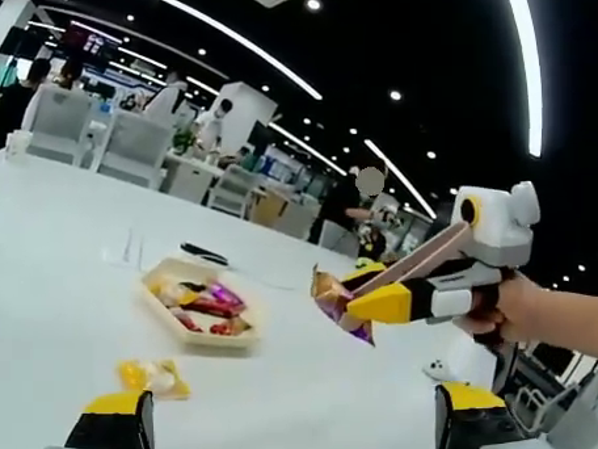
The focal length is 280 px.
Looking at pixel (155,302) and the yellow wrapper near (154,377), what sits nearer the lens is the yellow wrapper near (154,377).
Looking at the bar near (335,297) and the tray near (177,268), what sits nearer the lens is the bar.
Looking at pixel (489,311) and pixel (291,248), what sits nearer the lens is pixel (489,311).
